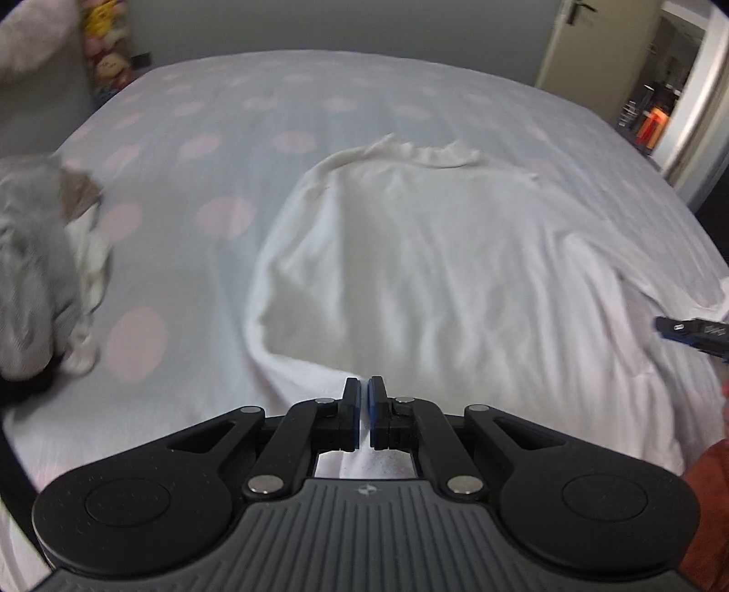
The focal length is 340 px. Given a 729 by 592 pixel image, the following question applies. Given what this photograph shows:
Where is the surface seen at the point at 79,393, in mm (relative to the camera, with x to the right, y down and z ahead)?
(-262, 80, 226)

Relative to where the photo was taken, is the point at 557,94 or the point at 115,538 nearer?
the point at 115,538

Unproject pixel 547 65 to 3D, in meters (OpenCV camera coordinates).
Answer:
(1.072, -1.417, 1.423)

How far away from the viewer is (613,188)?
1.907ft

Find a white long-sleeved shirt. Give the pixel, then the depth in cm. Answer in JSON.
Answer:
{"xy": [409, 255], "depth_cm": 35.9}

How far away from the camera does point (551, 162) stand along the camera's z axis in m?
0.578

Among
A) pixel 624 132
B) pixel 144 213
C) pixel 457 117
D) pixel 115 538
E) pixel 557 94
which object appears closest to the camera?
pixel 115 538

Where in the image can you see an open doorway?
[660,91]

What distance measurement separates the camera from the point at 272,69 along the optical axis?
27.40 inches

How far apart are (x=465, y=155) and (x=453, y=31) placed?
5.073ft

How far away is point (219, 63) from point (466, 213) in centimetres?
87.0

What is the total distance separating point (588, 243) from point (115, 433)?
61.1 cm

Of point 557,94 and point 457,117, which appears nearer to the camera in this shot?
point 457,117

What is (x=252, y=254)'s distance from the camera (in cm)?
33.8

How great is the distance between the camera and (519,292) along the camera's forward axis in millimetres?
353

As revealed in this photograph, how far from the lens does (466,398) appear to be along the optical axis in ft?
0.905

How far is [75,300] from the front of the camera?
24.2cm

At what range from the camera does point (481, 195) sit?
448mm

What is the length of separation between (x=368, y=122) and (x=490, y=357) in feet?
1.493
